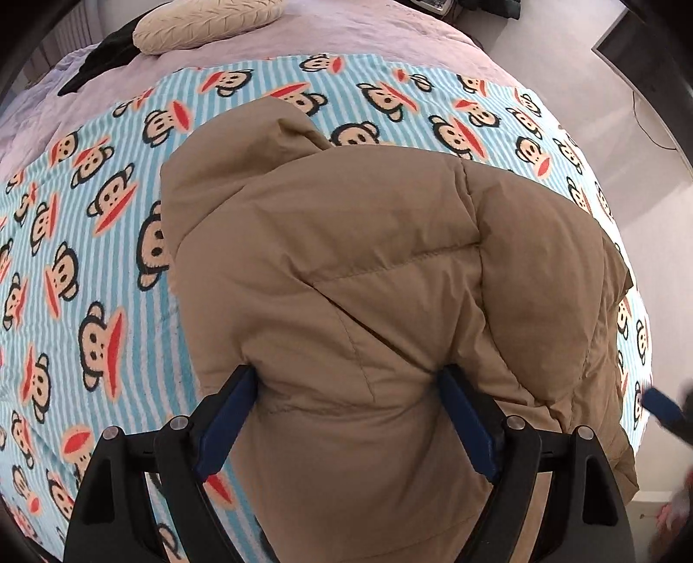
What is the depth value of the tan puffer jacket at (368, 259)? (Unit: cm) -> ~9.3 centimeters
